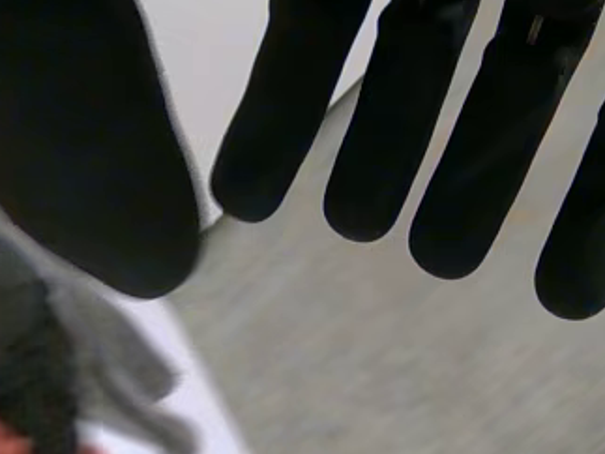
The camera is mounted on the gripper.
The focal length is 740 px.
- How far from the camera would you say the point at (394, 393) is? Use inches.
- 30.6 inches
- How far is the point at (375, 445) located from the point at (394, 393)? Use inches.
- 2.3 inches
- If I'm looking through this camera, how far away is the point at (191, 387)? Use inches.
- 34.4 inches
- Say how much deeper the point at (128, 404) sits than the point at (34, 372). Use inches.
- 12.7 inches
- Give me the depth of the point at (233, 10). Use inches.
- 36.3 inches
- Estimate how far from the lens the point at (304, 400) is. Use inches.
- 32.9 inches
